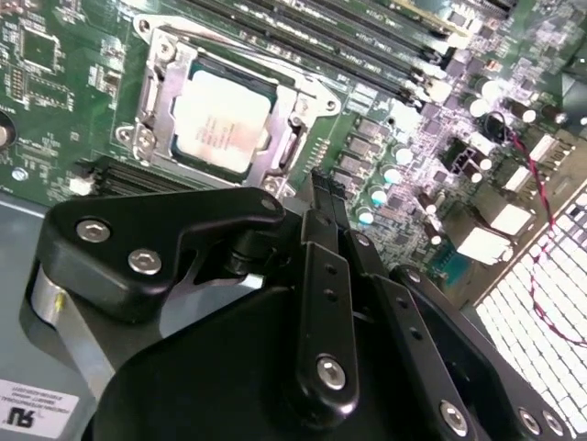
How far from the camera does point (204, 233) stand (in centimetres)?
9.1

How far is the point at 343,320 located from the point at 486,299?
155mm

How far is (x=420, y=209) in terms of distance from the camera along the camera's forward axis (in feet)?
0.696

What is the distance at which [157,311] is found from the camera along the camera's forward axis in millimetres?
73

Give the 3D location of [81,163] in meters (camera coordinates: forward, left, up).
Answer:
(0.183, 0.107, 0.028)

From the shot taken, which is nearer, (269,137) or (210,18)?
(210,18)

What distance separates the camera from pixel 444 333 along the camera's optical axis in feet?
0.330

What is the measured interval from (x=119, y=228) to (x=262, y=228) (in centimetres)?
4.1

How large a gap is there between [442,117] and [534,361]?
0.398 feet

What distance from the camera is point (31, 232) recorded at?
0.199 meters

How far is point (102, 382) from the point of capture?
0.064 meters

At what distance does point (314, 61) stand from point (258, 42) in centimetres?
2.7

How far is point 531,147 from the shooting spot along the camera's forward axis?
0.587 ft

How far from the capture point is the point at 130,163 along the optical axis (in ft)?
0.656

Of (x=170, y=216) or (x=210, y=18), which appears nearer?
(x=170, y=216)

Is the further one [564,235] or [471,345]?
[564,235]

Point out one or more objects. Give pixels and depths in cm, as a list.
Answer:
- motherboard [56,83]: 17.9 cm
- cpu [224,118]: 17.9 cm

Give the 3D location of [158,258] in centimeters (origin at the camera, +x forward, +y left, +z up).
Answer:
(7.3, 2.7, -0.8)
